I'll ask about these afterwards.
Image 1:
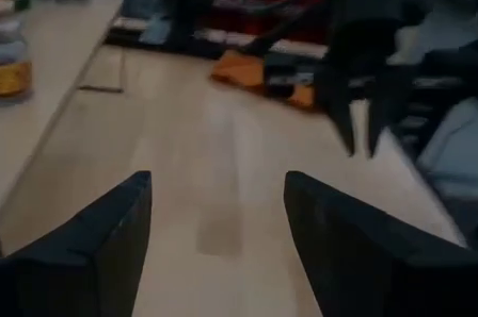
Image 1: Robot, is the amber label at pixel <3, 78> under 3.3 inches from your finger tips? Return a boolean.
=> False
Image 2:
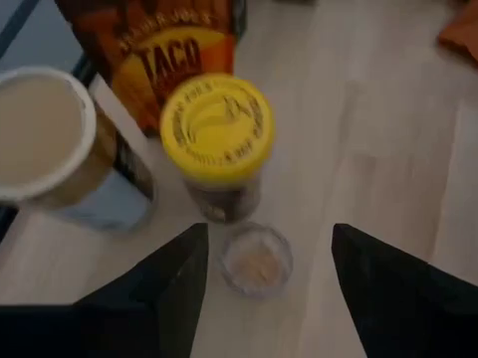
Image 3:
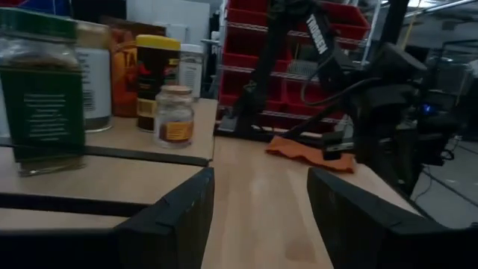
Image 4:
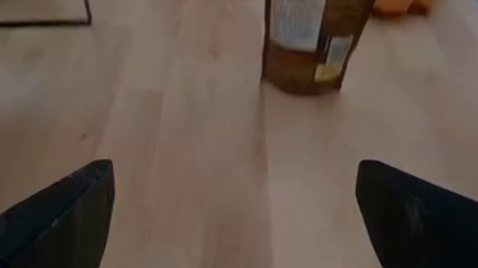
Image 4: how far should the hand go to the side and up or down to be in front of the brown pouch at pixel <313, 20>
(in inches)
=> right by 2.9, then up by 0.4
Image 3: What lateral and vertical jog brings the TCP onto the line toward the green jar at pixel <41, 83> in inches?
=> left by 5.6, then up by 1.4
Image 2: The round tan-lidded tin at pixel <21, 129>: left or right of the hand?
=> left
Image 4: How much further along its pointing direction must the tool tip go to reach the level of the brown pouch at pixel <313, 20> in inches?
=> 8.7
